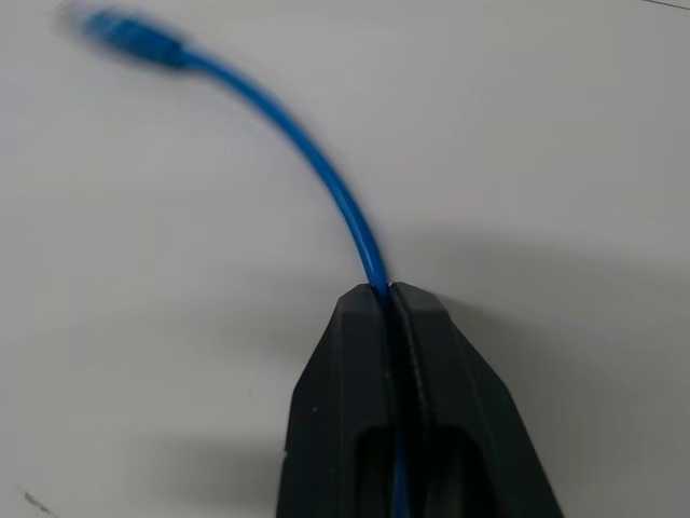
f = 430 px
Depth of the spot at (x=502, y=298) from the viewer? 9.6 cm
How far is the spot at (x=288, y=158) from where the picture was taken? 10.5 cm
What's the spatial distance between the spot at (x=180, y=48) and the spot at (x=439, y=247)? 8.3 cm
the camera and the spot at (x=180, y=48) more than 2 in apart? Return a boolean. True
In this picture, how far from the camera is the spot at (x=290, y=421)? 6.2 cm
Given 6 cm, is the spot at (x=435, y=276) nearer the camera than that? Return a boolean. False
